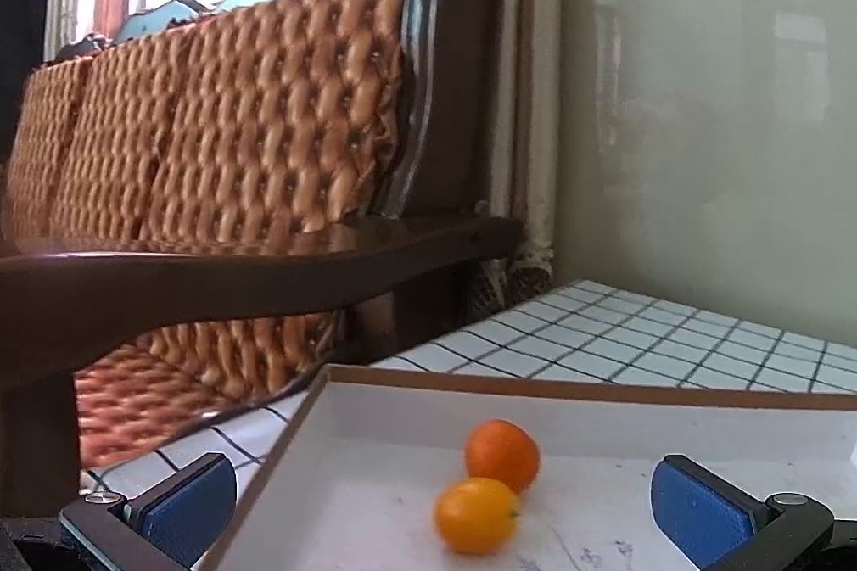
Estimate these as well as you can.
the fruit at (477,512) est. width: 3.5 centimetres
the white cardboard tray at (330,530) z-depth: 27.9 centimetres
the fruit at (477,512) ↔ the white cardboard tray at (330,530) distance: 7.2 centimetres
